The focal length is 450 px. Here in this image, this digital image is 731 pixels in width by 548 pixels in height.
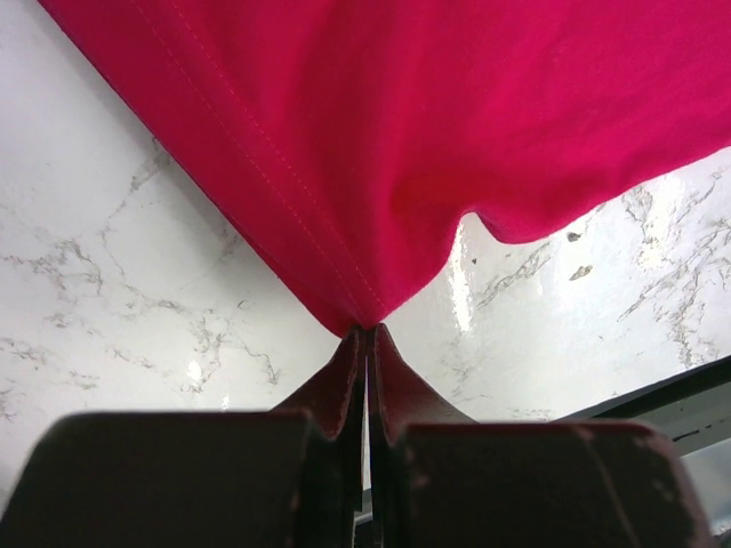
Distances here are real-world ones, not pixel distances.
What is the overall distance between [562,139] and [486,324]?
0.091m

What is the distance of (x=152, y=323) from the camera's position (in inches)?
6.18

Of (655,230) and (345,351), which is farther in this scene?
(655,230)

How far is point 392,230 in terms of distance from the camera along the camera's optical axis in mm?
147

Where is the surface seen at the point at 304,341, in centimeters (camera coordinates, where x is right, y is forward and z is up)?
(-2.8, 18.3, -2.7)

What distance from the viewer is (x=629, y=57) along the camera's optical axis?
0.137 meters

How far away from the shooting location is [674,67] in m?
0.143

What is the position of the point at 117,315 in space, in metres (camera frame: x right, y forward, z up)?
(-0.087, 0.151, -0.014)

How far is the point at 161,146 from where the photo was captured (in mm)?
119

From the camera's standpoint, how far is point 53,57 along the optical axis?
100mm

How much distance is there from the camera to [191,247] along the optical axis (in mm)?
141

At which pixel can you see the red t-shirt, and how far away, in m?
(434,137), 0.136 m

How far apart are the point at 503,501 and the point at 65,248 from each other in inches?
5.63

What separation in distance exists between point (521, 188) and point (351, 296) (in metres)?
0.070

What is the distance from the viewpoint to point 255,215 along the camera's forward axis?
0.133 meters

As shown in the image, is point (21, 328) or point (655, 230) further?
point (655, 230)

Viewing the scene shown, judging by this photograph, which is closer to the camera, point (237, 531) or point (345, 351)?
point (237, 531)

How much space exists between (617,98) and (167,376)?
190 mm
